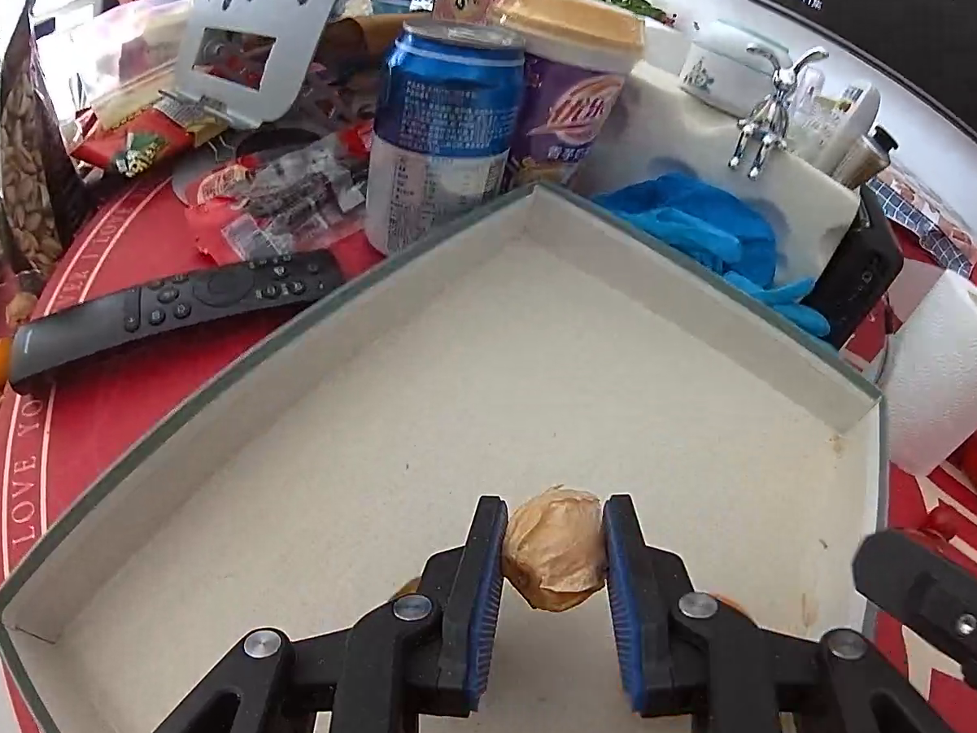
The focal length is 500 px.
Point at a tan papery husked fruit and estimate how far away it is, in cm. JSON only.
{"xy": [558, 551], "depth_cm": 10.0}
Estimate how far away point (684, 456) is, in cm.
19.2
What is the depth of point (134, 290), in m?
0.147
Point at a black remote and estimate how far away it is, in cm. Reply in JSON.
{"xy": [176, 311], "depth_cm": 14.9}
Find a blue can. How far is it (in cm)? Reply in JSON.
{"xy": [444, 133], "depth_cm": 17.6}
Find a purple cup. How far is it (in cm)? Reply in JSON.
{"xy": [566, 100], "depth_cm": 20.7}
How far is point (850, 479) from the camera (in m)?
0.195
